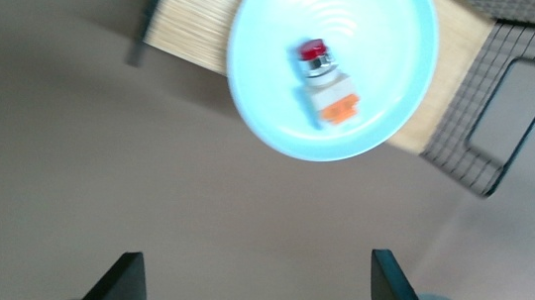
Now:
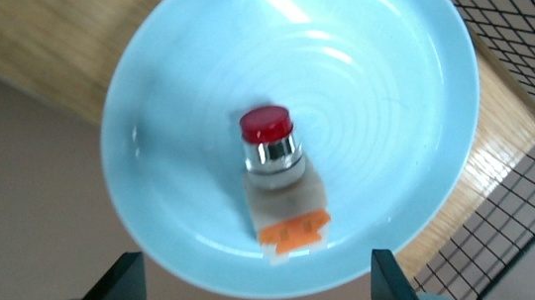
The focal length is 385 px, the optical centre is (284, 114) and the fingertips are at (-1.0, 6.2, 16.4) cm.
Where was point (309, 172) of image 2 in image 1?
[342, 72]
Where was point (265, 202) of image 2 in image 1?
[319, 94]
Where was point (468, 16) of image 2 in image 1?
out of view
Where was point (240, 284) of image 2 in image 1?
[314, 153]
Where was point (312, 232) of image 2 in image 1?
[350, 108]
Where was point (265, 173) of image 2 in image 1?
[316, 76]
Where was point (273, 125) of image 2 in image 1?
[315, 47]
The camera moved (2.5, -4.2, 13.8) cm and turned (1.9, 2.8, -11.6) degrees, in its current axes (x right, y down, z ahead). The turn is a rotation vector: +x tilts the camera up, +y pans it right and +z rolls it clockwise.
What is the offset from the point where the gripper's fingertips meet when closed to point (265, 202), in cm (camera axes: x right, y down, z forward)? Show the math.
Same point in image 1: (319, 94)
Lens distortion: small
Corrected for the turn = (319, 94) rotated by (-1.9, -2.8, 11.6) degrees = (302, 112)
Disparity in y = 112 − 202 = -90 px
Pixels from centre = 112 − 114 = -2 px
Depth = (focal length × move down − pixels from centre × move ahead) / disparity = (385 × (-4.2) − (-2) × 13.8) / (-90) = (-1617 − (-27.6)) / (-90) = -1589.4 / (-90) = 17.7 cm
Right of the camera = (x − centre x) × depth / focal length = (265 − 284) × 17.7 / 385 = -0.9 cm
Down from the camera = (y − centre y) × depth / focal length = (202 − 114) × 17.7 / 385 = 4.0 cm
Offset = (right, down, depth) − fingertips = (-0.9, 4.0, 17.7) − (-1.0, 6.2, 16.4) = (0.1, -2.2, 1.3) cm
Between the fingers? no
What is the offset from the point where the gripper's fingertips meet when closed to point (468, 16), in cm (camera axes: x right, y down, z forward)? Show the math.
Same point in image 1: out of view, so can't triangulate
Estimated depth ≈ 19.8 cm
Right of the camera = (x − centre x) × depth / focal length = (468 − 284) × 19.8 / 385 = 9.5 cm
Down from the camera = (y − centre y) × depth / focal length = (16 − 114) × 19.8 / 385 = -5.0 cm
Offset = (right, down, depth) − fingertips = (9.5, -5.0, 19.8) − (-1.0, 6.2, 16.4) = (10.5, -11.2, 3.4) cm
Between the fingers? no
